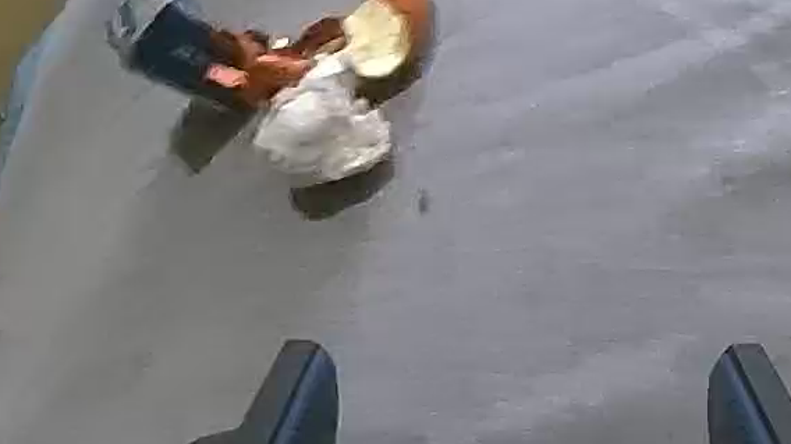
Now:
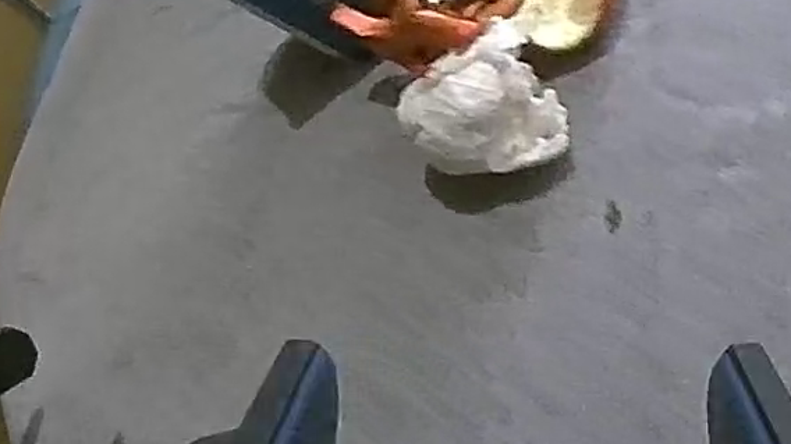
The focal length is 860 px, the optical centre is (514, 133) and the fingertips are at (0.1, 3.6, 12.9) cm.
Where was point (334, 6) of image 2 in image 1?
[209, 65]
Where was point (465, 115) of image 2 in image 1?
[300, 134]
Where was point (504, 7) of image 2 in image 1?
[331, 46]
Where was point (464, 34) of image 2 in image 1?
[296, 70]
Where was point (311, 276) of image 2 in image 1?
[208, 292]
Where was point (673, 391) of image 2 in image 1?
[468, 336]
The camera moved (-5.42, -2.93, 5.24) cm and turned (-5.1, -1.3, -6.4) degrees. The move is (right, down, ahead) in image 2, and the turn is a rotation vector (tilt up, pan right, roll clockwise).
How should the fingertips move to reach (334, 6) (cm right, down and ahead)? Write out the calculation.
Same point in image 1: (209, 65)
Lens distortion: too large to triangulate
Depth by eye: about 31.6 cm
Right of the camera: about -6.8 cm
Down from the camera: about -4.8 cm
Offset = (right, down, depth) - fingertips = (-6.8, -4.8, 31.6) - (0.1, 3.6, 12.9) = (-6.9, -8.4, 18.7) cm
Between the fingers? no
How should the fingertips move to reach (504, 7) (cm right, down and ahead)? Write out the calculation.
Same point in image 1: (331, 46)
Lens distortion: small
With the camera's turn undone = (331, 46) rotated by (5.1, 1.3, 6.4) degrees = (364, -51)
Parallax in x = 364 - 504 = -140 px
Pixels from centre = 364 - 514 = -150 px
Depth = (focal length * move right - pixels from centre * move ahead) / parallax = (860 * (-5.42) - (-150) * 5.24) / (-140) = (-4661.2 - (-786)) / (-140) = -3875.2 / (-140) = 27.7 cm
Right of the camera = (x - centre x) * depth / focal length = (504 - 514) * 27.7 / 860 = -0.3 cm
Down from the camera = (y - centre y) * depth / focal length = (7 - 133) * 27.7 / 860 = -4.1 cm
Offset = (right, down, depth) - fingertips = (-0.3, -4.1, 27.7) - (0.1, 3.6, 12.9) = (-0.4, -7.7, 14.8) cm
Between the fingers? no
